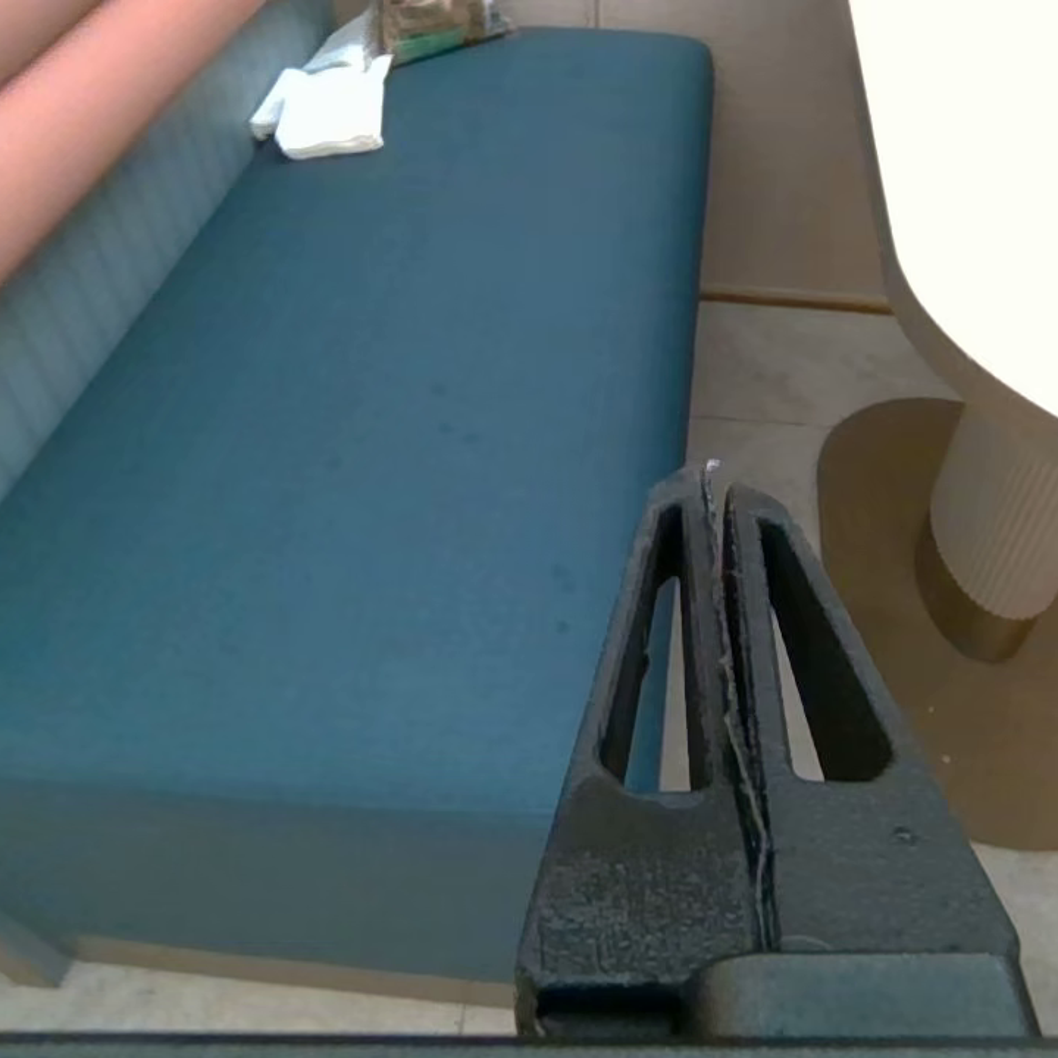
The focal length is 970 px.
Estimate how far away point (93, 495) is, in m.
0.748
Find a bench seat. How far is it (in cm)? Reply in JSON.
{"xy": [384, 443], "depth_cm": 79.0}
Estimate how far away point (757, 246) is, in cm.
171.4
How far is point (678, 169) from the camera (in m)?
1.112
